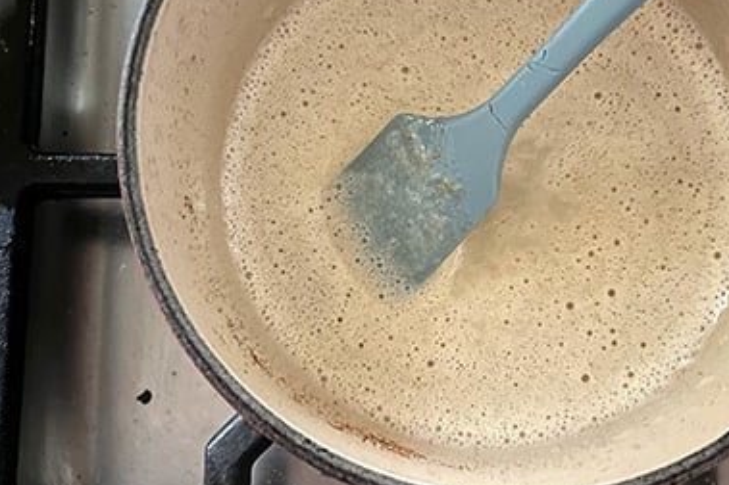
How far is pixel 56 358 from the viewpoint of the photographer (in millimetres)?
624

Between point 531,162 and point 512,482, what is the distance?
0.51ft

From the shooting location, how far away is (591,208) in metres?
0.60

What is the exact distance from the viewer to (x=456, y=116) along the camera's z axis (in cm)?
58

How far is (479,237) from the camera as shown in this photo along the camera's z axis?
1.96ft

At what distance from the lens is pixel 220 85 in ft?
1.92

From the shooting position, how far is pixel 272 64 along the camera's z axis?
2.03ft

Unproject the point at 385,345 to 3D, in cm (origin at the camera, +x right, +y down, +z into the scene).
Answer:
(1, 4, 59)

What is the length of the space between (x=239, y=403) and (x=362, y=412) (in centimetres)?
11

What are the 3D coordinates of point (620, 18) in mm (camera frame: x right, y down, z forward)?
(90, -79, 511)

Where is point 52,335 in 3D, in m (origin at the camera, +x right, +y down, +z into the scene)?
(-0.13, 0.04, 0.63)

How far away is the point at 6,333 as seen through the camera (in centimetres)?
58

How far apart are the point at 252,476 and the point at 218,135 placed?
142mm

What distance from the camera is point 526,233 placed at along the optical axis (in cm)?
60

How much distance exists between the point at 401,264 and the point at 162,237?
0.12 metres

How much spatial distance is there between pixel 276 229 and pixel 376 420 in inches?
3.5

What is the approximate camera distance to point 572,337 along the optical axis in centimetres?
59

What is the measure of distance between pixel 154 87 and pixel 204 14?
0.16 ft
